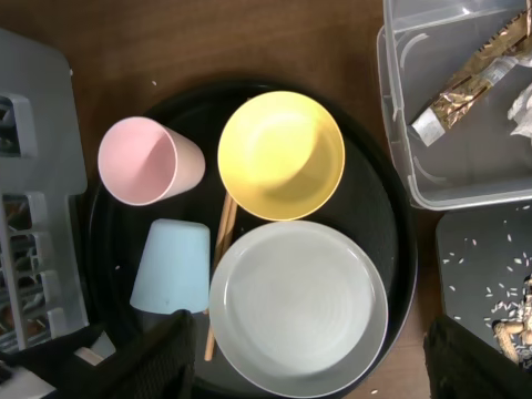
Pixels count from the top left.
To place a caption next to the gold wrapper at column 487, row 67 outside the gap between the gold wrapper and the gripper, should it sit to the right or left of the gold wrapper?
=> right
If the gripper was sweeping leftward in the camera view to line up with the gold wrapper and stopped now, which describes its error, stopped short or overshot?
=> overshot
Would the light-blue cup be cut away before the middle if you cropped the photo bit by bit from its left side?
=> yes
